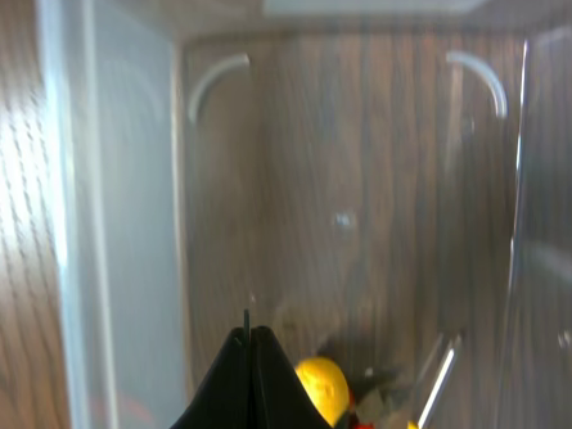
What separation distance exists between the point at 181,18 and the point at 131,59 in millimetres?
30

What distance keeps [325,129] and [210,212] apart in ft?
0.228

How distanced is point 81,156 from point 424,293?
0.186m

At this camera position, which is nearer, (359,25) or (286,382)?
(286,382)

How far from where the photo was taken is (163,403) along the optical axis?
0.725ft

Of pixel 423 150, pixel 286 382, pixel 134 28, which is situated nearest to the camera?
pixel 286 382

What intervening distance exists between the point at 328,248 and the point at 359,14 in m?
0.112

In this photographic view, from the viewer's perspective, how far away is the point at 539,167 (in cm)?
21.6

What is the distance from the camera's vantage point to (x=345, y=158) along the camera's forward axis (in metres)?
0.207

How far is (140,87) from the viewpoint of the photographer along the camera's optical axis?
0.632 feet

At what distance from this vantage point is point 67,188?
0.648ft

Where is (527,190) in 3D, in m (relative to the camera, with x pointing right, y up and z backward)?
(0.119, 0.012, -0.217)

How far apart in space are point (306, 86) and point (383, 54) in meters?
0.039

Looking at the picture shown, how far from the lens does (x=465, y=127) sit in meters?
0.209

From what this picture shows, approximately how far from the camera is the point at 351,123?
20.4 cm

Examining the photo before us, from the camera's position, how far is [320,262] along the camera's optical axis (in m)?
0.214

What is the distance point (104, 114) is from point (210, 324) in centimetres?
11.8

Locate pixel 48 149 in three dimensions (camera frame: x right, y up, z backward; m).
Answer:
(-0.117, 0.032, -0.194)

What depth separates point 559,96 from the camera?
210 mm

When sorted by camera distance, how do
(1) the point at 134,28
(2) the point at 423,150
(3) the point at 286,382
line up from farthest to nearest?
(2) the point at 423,150
(1) the point at 134,28
(3) the point at 286,382

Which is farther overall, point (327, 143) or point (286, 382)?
point (327, 143)

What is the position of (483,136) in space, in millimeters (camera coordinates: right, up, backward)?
(95, 38, -210)

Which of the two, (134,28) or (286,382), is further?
(134,28)
